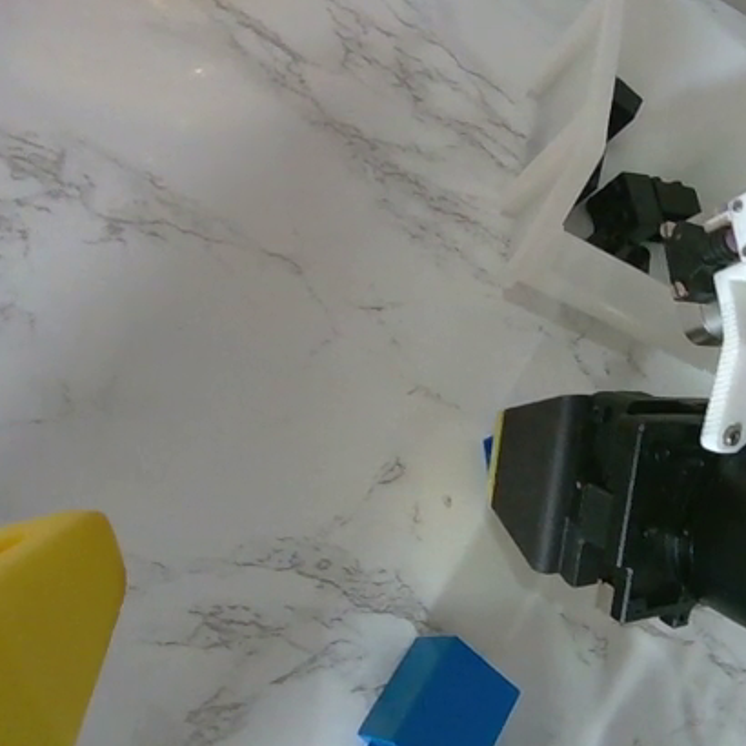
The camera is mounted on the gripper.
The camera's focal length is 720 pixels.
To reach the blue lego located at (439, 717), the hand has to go left.
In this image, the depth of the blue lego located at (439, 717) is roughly 0.227 metres.
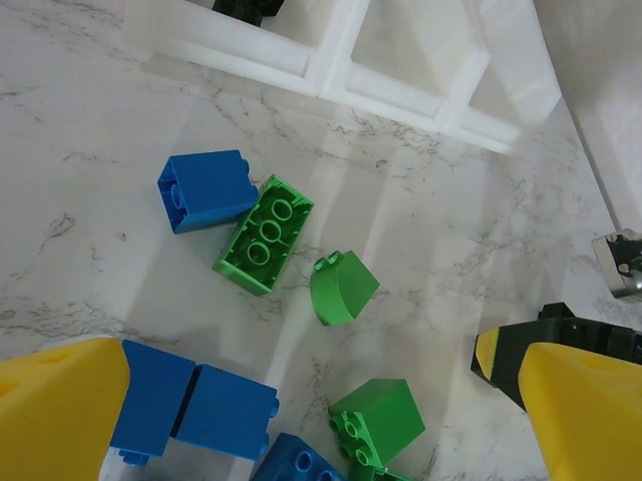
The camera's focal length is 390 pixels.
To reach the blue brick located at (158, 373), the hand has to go left.
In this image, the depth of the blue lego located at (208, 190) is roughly 0.197 metres.
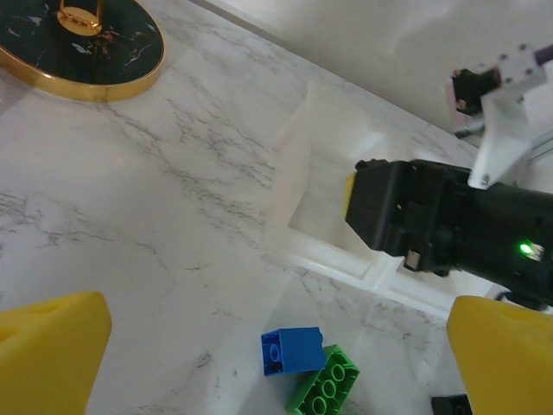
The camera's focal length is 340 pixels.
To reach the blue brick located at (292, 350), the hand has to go right.
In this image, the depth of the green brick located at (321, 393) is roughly 0.264 metres.
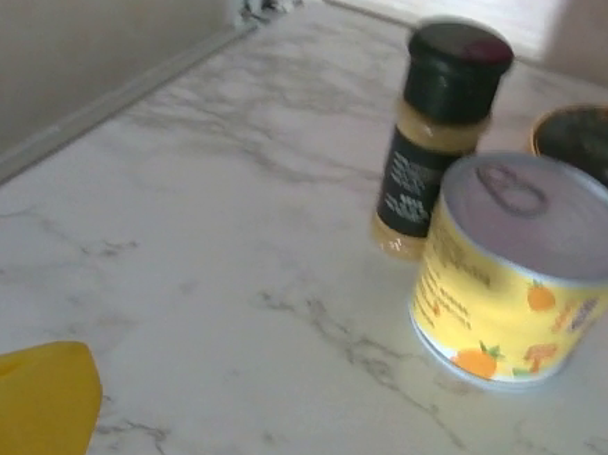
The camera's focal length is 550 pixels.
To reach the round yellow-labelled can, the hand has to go right.
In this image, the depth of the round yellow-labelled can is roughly 0.189 metres.
